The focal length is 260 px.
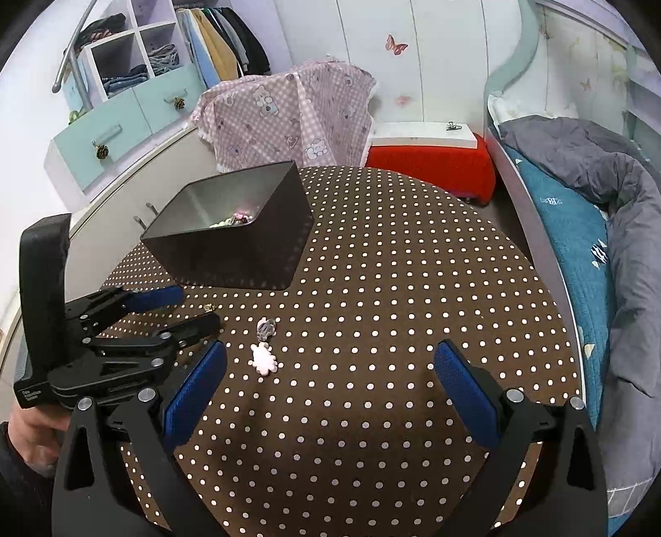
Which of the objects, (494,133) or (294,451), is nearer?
(294,451)

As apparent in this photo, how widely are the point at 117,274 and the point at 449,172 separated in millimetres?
1359

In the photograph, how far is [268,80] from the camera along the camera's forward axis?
2.360ft

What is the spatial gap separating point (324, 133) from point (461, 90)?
3.157 feet

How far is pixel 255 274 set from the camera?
0.644 ft

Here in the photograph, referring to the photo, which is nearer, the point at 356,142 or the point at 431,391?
the point at 431,391

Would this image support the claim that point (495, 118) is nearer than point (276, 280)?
No

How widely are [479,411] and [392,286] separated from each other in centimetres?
12.4

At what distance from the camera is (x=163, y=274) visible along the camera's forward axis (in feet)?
0.859

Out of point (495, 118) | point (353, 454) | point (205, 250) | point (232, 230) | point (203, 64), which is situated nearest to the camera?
point (353, 454)

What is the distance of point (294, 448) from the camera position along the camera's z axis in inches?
4.76

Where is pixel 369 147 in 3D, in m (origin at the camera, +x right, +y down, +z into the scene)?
(0.198, -0.621, 1.210)

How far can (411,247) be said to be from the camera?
8.11 inches

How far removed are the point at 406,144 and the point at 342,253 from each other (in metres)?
1.185

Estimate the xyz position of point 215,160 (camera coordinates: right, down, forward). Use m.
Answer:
(-0.497, -0.471, 0.970)

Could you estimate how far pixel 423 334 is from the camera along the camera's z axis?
15.4 centimetres

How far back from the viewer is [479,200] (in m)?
1.213

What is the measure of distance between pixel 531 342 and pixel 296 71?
0.946m

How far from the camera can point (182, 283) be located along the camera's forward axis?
23.9 centimetres

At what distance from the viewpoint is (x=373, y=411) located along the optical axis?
128 mm

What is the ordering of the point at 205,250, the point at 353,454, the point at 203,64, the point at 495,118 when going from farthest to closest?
the point at 495,118
the point at 203,64
the point at 205,250
the point at 353,454

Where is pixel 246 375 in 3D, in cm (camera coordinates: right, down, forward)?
(-5.7, 7.3, 15.9)

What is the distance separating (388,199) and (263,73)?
4.548 feet
